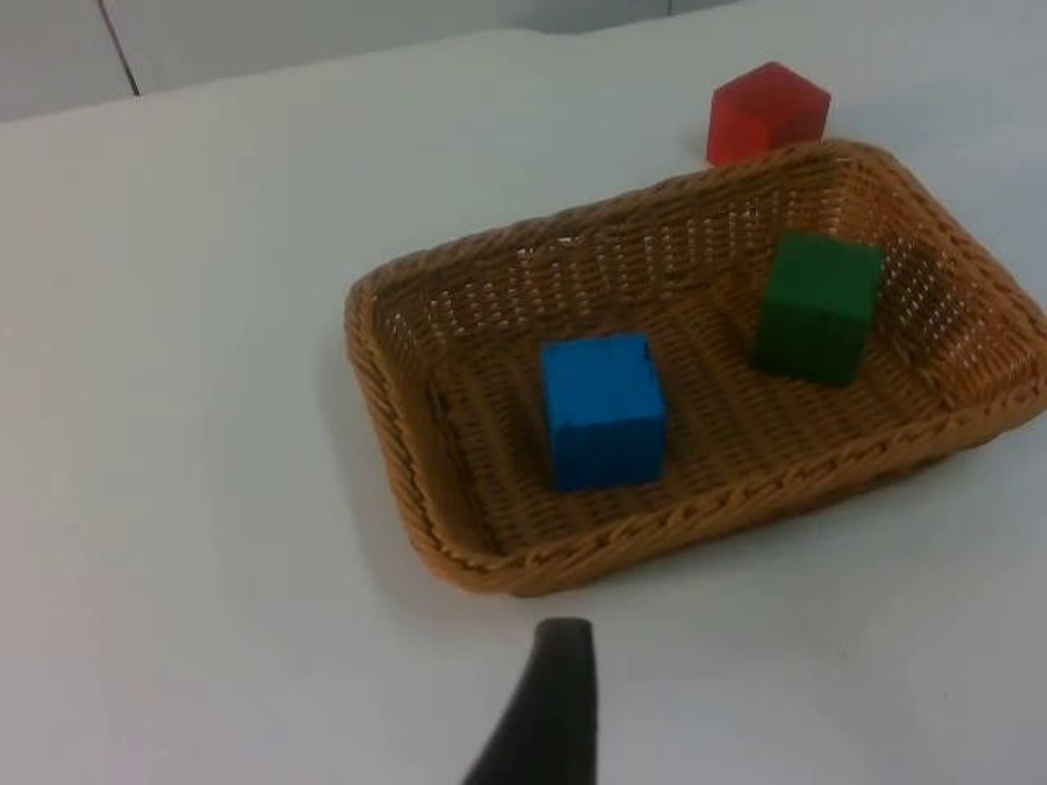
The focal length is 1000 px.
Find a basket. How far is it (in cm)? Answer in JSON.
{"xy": [368, 378], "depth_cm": 44.4}
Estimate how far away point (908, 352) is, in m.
0.50
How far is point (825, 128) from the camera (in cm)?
64.7
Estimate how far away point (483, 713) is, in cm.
40.9
